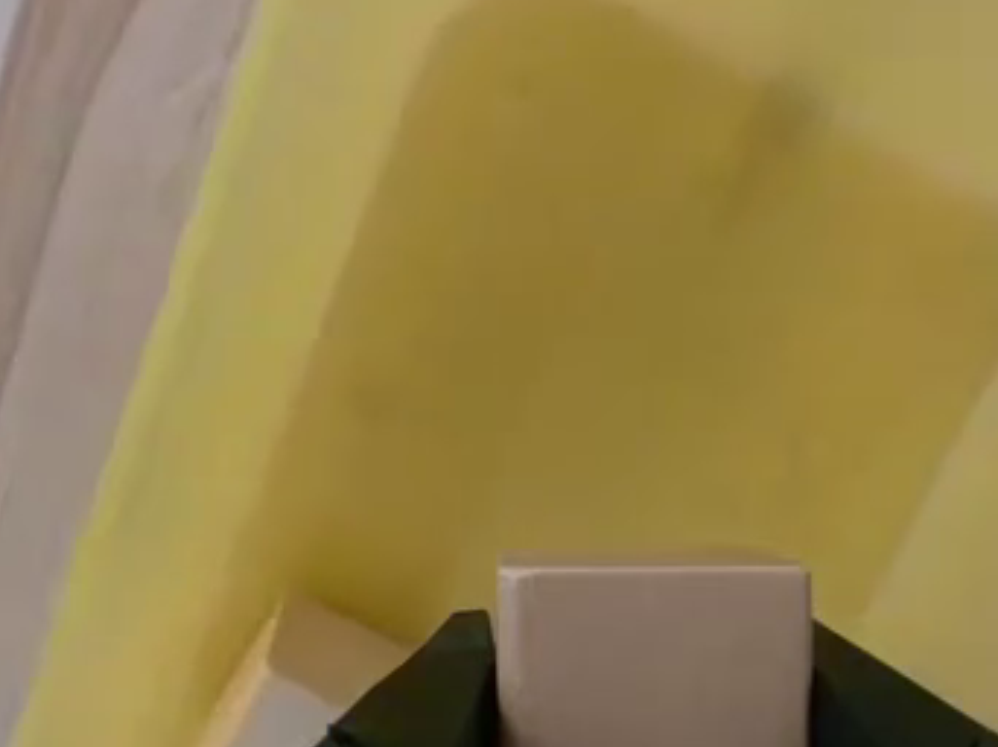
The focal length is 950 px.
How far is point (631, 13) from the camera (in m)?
0.140
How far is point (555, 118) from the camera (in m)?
0.142
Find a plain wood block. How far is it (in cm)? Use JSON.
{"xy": [649, 649], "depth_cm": 8.4}
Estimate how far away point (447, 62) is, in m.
0.138
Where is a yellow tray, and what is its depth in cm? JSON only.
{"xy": [923, 275], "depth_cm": 15.7}
